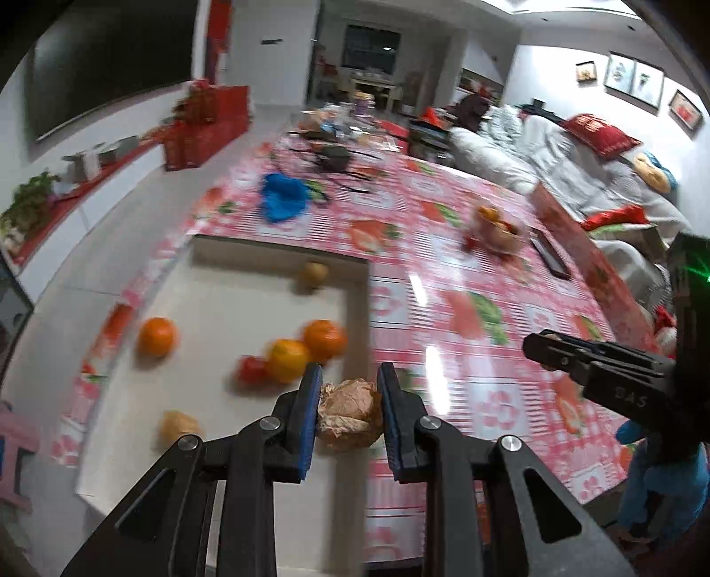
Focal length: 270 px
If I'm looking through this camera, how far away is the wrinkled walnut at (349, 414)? approximately 9.4 centimeters
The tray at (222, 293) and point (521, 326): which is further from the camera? point (521, 326)
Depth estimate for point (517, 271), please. approximately 38.0 centimeters
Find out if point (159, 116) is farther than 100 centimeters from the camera yes
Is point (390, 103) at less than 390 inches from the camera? yes
